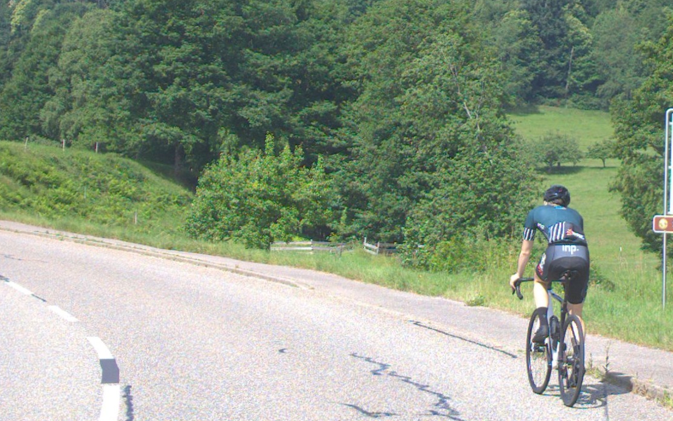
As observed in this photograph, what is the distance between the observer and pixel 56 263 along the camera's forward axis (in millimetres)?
39835

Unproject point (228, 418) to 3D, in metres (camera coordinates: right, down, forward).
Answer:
(-0.78, 1.49, 15.06)

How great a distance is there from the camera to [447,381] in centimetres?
1802

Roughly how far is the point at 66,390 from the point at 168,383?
990mm

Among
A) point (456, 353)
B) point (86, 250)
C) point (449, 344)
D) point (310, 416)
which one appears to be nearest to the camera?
point (310, 416)

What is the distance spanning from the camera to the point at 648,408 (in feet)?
51.6

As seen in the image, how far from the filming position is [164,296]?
102ft

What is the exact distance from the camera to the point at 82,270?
123 ft

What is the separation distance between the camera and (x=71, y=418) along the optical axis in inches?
596

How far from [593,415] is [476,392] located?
1.89 metres

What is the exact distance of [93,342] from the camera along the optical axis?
22.7m

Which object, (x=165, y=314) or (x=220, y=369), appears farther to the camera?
(x=165, y=314)

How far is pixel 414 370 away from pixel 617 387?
7.68 feet

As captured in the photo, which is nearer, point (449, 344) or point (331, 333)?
point (449, 344)

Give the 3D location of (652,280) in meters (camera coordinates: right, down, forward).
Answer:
(4.38, 0.97, 28.72)

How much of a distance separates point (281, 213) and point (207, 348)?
5239cm

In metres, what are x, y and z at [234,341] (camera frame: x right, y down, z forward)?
(-1.10, 1.41, 22.57)

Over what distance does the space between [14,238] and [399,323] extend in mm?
24678

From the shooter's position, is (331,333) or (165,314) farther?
(165,314)

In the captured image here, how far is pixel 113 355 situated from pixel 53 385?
309 centimetres

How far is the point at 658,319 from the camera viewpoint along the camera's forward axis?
77.2 ft

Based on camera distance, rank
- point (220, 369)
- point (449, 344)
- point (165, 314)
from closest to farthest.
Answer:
point (220, 369) → point (449, 344) → point (165, 314)

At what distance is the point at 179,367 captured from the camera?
19.2 metres
